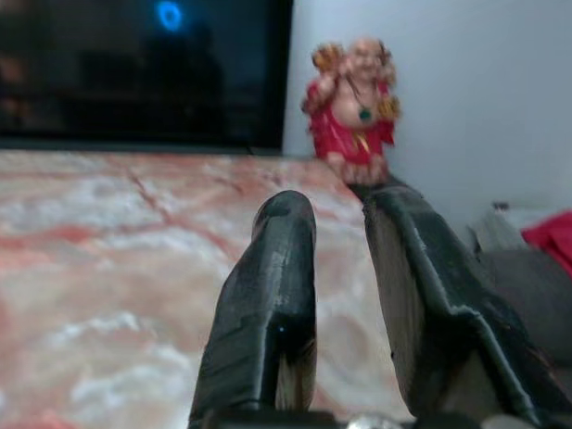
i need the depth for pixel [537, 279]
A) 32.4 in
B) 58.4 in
A) 32.4 in

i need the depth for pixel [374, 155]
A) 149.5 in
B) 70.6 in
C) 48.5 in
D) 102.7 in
C) 48.5 in

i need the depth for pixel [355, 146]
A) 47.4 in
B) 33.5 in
A) 47.4 in

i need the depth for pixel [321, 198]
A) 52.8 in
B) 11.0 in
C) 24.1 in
C) 24.1 in

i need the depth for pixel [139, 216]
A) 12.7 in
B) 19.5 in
B) 19.5 in

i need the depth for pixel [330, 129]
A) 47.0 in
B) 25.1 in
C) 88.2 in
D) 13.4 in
A) 47.0 in

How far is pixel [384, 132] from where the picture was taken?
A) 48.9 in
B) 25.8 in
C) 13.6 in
A) 48.9 in

